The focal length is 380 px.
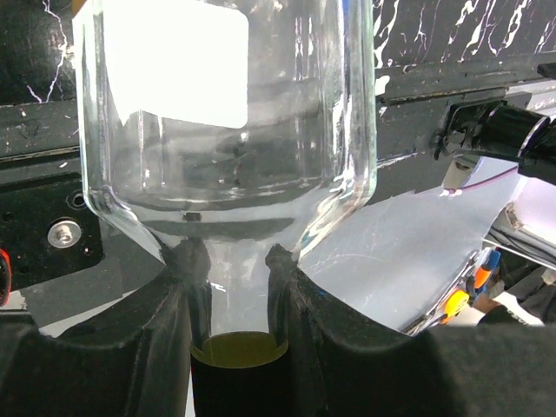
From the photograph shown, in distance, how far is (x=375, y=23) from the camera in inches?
12.47

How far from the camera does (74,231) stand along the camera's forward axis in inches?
9.35

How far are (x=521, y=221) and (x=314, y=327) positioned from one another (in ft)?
2.830

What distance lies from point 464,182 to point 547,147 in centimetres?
14.7

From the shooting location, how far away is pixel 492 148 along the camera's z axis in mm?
503

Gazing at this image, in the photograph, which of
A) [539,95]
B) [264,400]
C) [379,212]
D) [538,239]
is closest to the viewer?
[264,400]

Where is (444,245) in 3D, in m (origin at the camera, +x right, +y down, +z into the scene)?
(0.288, 0.065, 0.683)

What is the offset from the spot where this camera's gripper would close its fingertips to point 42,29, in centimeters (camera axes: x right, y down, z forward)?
(-10.0, -10.8, 2.6)

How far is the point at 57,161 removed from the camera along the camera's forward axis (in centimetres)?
21.5

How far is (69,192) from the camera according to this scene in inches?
8.80

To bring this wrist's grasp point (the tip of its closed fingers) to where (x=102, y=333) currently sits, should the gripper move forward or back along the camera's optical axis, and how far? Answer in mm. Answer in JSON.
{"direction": "back", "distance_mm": 84}

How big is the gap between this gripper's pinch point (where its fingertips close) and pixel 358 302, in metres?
0.469

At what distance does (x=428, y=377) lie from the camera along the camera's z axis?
0.037 m

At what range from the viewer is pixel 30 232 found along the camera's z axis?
0.717 feet

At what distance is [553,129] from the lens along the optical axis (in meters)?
0.451

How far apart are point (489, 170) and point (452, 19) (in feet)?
1.071

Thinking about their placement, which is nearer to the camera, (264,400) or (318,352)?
(318,352)

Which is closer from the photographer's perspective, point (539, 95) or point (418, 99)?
point (418, 99)

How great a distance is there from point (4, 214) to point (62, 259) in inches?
1.97

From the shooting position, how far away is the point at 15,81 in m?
0.177

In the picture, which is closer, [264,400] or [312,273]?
[264,400]

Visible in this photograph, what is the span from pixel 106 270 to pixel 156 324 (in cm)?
21.8

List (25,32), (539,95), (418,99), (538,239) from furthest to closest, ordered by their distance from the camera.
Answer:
(538,239) → (539,95) → (418,99) → (25,32)

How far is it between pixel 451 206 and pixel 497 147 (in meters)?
0.137

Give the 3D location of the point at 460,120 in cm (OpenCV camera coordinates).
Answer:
(21.9, -10.7, 47.7)

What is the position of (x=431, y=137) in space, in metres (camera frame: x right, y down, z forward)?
(0.183, -0.085, 0.470)

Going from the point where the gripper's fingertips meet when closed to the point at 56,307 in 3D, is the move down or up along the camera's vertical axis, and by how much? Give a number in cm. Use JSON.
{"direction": "down", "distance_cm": 5.3}
